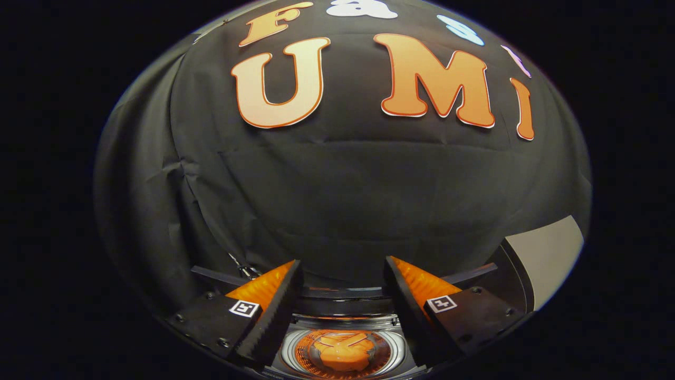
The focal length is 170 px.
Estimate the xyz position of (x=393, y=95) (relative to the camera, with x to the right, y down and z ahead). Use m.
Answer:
(0.133, -0.288, 0.356)

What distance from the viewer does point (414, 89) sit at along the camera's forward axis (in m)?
0.335

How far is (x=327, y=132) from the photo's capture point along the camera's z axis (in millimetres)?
438

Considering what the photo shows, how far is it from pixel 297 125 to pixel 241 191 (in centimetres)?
38.3

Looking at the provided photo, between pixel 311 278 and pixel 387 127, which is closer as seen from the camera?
pixel 387 127

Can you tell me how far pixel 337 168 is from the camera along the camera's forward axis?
494 millimetres

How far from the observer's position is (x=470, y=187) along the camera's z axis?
46.0cm

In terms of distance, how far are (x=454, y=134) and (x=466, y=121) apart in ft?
0.231

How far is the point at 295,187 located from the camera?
548mm

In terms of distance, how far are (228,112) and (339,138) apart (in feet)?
1.324

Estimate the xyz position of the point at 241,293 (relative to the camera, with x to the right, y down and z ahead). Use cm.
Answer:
(-6.6, 7.6, 7.6)

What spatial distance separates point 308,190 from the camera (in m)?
0.548

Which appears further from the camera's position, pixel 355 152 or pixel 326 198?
pixel 326 198

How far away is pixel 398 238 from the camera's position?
0.604 m

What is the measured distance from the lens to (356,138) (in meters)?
0.438

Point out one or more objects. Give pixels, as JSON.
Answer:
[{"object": "small square black-and-white marker", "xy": [244, 307]}, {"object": "pale grey panel", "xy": [546, 258]}, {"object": "thin dark bar", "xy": [217, 275]}, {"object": "washing machine", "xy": [343, 309]}]

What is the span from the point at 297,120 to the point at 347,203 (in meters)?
0.333

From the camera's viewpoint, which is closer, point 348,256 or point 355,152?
point 355,152
